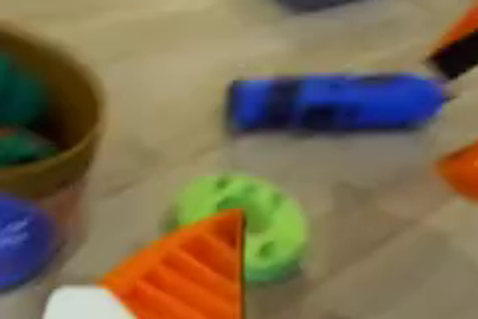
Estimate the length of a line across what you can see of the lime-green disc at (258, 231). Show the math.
Real span: about 8.8 cm
Endpoints: (197, 181), (298, 264)
Span in the image = sqrt((298 - 197)^2 + (264 - 181)^2) = 131 px
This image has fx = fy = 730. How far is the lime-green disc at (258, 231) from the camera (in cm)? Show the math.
Depth = focal length * real span / span in the image = 730 * 8.8 / 131 = 49.0 cm
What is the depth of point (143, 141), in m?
0.542
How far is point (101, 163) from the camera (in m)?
0.512
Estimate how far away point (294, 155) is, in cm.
57.9
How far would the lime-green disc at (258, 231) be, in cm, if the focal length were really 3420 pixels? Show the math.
Depth = focal length * real span / span in the image = 3420 * 8.8 / 131 = 229.7 cm
